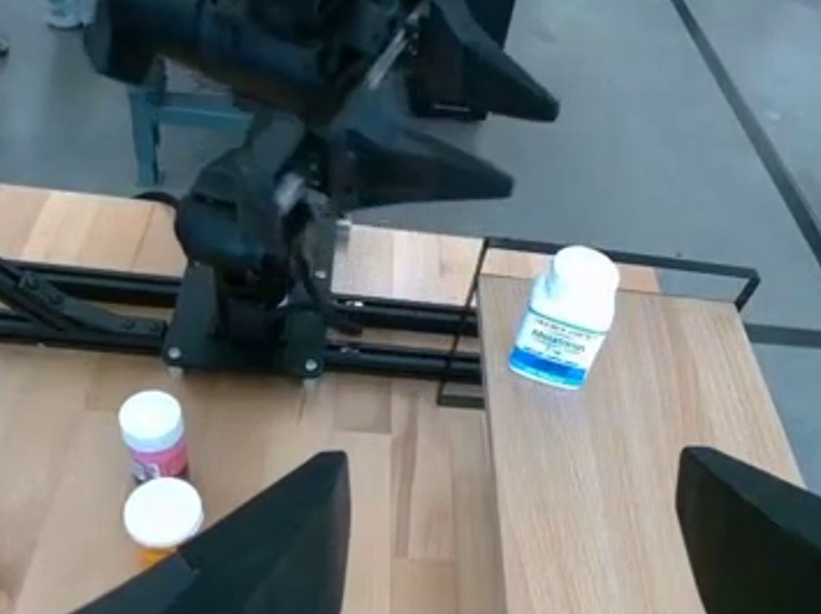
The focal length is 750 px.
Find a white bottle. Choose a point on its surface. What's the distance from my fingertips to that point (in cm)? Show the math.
Where the fingertips would meet: pixel (524, 482), depth ≈ 10.9 cm
White bottle: pixel (571, 307), depth ≈ 42.8 cm
Ahead = object depth − fingertip depth = 42.8 − 10.9 = 31.9 cm
Right of the fingertips ≈ 5.8 cm
Down from the fingertips ≈ -4.6 cm
Total distance = √(ahead² + right² + down²) = √(31.9² + 5.8² + (-4.6)²) = 32.7 cm
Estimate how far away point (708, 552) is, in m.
0.10
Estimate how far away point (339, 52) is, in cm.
32.4
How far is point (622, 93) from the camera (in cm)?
238.9
